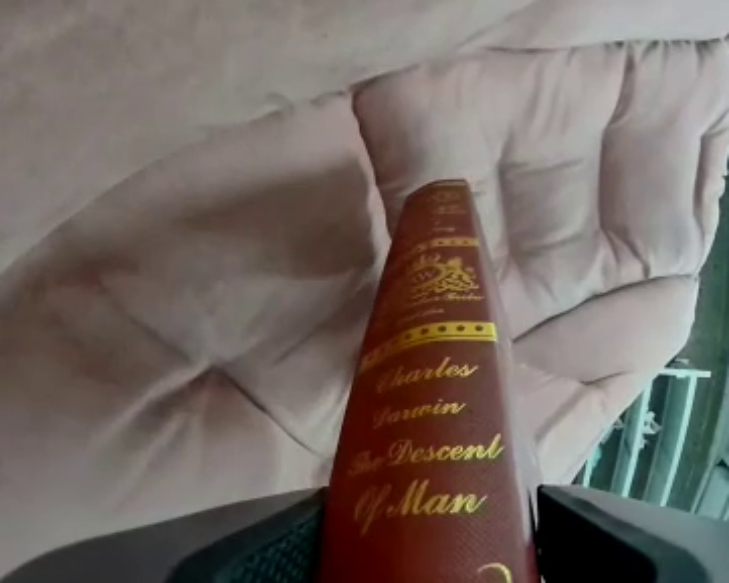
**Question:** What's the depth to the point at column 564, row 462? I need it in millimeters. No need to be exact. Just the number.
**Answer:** 283

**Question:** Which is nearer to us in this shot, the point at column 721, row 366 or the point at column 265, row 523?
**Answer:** point at column 265, row 523

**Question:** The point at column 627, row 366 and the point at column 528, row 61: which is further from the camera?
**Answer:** point at column 627, row 366

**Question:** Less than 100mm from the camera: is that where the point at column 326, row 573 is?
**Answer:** Yep

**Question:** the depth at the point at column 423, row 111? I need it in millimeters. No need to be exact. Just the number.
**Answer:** 228

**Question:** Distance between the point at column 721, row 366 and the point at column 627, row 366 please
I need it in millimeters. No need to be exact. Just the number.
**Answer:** 3403

